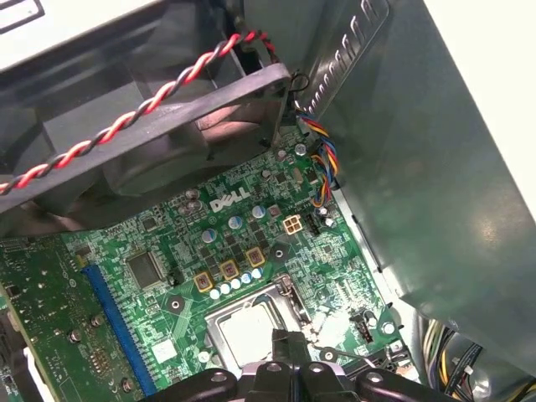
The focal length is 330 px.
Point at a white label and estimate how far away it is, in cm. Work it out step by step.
Location: (228, 200)
Edges: (212, 207), (245, 191)
Apparent size = √((245 − 212)² + (207 − 191)²) = 37 px
Actual size ≈ 2.4 cm
Distance from the camera = focal length × actual size / apparent size = 330 × 2.4 / 37 = 21.4 cm
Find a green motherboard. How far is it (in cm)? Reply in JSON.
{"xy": [233, 260], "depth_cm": 21.5}
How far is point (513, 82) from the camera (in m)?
0.082
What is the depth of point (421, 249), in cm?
15.1
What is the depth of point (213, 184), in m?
0.220
